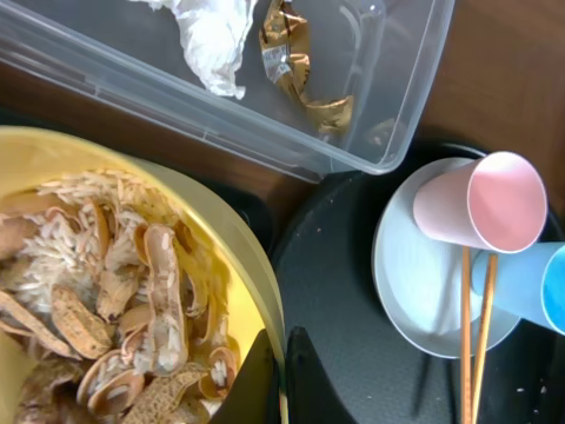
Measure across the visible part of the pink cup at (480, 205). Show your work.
Actual size ≈ 7.1 cm
Endpoints: (464, 166), (500, 252)
Size in the image = √((500 − 464)² + (252 − 166)²) = 93 px
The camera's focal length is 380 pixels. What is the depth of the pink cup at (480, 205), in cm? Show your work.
Distance from the camera = focal length × actual size ÷ size in the image = 380 × 7.1 ÷ 93 = 29.0 cm
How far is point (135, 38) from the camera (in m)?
0.298
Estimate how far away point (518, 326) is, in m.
0.401
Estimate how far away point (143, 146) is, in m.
0.300
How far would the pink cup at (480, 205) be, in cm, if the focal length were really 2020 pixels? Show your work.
Distance from the camera = focal length × actual size ÷ size in the image = 2020 × 7.1 ÷ 93 = 154.2 cm
